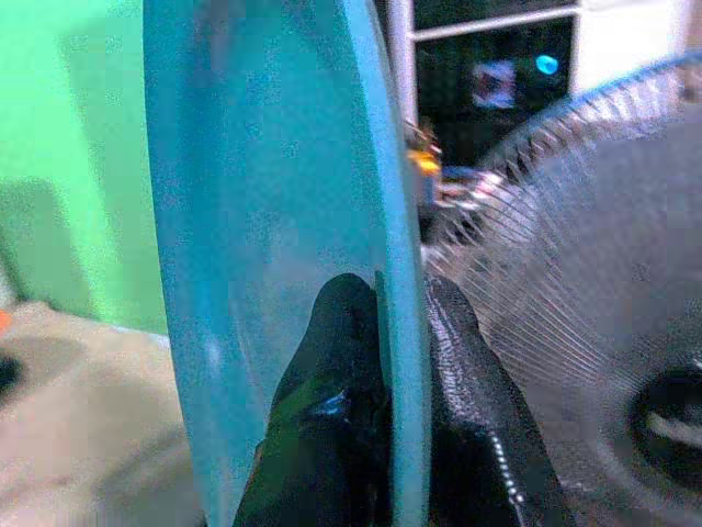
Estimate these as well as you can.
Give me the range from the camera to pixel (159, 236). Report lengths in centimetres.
Roughly 20.3 cm from the viewpoint.
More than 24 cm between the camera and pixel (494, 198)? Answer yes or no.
Yes.
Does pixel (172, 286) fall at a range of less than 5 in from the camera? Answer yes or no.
No.
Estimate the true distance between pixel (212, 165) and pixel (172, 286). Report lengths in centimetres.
Around 6.3 cm, point to point.
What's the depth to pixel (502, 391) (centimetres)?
Around 6.4 cm.
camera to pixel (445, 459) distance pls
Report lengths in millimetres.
60 mm, roughly.
